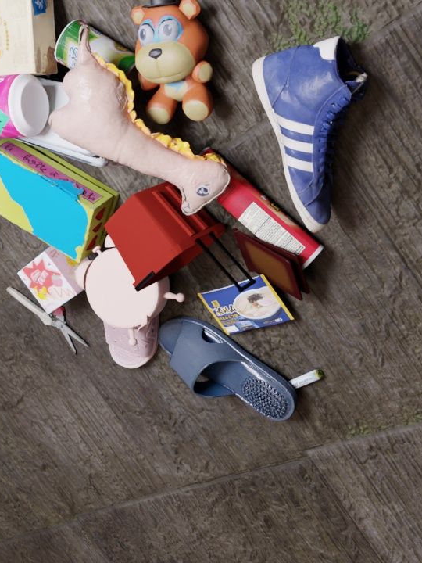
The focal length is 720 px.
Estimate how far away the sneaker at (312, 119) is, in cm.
88.8
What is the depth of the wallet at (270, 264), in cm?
102.2
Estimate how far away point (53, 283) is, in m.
1.224
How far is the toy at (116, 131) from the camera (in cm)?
96.2
